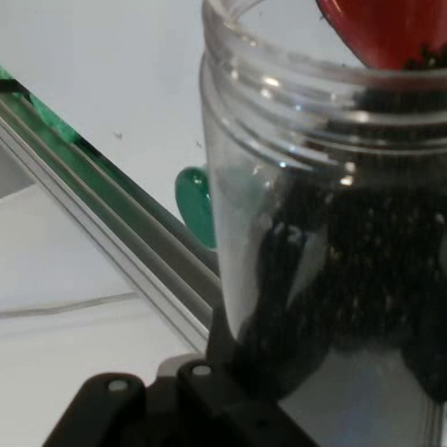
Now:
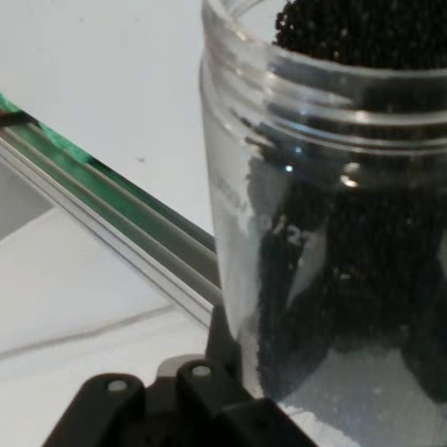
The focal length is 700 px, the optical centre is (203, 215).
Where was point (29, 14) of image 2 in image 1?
out of view
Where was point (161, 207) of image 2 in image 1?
[140, 195]
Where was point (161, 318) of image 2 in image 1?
[124, 305]
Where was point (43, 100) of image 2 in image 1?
[35, 69]
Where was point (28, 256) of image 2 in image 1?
[0, 226]
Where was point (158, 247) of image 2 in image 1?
[130, 233]
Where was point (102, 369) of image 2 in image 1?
[57, 347]
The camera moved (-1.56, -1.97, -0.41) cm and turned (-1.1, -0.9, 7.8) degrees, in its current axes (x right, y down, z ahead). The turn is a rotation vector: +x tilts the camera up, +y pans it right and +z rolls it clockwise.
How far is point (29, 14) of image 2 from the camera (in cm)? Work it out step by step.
Match in image 1: out of view, so can't triangulate
Estimated depth ≈ 60.4 cm
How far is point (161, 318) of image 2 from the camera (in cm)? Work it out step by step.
Match in image 1: (124, 305)
Lens distortion: small
Without the rotation = (124, 305) rotated by (1.1, 0.9, -7.8) degrees = (147, 300)
Parallax in y = 300 − 318 = -18 px
Pixels from centre = 300 − 215 = 85 px
Depth = (focal length × move down − pixels from centre × move ahead) / parallax = (700 × (-1.97) − 85 × (-0.41)) / (-18) = (-1379 − (-34.85)) / (-18) = -1344.15 / (-18) = 74.7 cm
